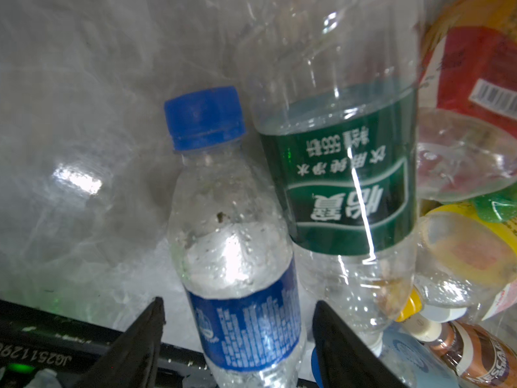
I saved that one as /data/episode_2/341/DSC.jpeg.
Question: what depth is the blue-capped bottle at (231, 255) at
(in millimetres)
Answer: around 84 mm

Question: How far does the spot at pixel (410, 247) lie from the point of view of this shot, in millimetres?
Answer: around 115 mm

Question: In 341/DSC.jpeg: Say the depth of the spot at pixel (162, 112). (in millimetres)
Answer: around 103 mm

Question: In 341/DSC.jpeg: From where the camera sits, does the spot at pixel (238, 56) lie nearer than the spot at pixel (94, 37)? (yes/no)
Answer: no

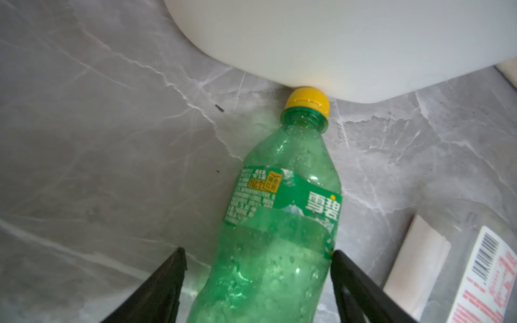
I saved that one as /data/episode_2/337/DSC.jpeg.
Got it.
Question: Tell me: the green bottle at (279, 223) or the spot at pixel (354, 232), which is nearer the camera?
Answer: the green bottle at (279, 223)

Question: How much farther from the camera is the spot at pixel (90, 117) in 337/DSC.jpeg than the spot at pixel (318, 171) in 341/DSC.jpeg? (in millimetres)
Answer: 21 mm

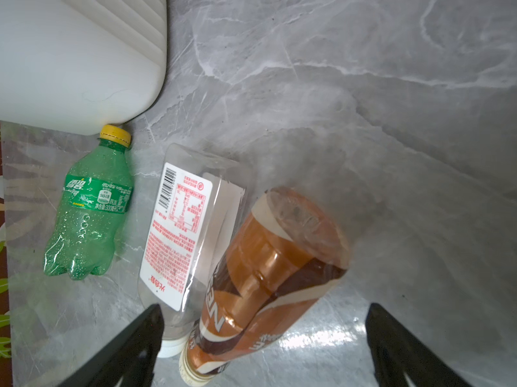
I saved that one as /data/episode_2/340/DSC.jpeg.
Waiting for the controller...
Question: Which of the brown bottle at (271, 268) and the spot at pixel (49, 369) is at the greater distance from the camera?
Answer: the spot at pixel (49, 369)

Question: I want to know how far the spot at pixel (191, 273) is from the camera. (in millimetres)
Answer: around 154 mm

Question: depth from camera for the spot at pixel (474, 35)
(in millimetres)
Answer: around 116 mm

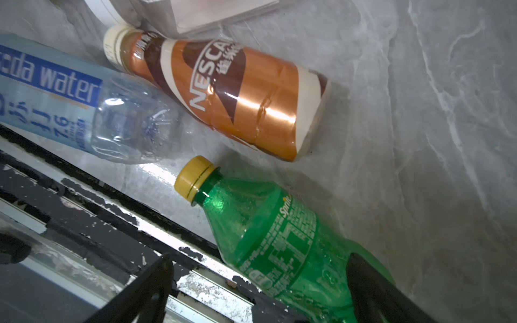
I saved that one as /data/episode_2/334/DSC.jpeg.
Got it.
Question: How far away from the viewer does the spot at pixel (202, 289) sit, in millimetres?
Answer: around 166 mm

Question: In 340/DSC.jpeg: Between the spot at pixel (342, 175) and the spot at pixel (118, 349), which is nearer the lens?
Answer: the spot at pixel (118, 349)

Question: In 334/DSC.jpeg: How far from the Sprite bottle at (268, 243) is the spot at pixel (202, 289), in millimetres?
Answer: around 108 mm

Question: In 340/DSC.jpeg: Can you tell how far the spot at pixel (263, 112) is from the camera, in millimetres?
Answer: around 181 mm

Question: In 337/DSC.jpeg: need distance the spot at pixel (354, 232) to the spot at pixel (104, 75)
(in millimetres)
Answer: around 210 mm

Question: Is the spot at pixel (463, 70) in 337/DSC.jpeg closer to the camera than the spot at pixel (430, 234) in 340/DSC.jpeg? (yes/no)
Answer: yes

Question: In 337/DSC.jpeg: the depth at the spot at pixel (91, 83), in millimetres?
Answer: around 111 mm

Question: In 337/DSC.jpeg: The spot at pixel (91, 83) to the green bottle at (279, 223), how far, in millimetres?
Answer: around 135 mm

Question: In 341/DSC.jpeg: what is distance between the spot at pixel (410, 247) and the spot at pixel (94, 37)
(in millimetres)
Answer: around 169 mm

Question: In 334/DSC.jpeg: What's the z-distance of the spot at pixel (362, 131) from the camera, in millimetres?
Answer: around 158 mm

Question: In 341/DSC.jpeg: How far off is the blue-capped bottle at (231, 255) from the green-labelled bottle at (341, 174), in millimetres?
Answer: around 52 mm

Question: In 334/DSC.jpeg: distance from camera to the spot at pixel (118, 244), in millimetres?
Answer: around 167 mm

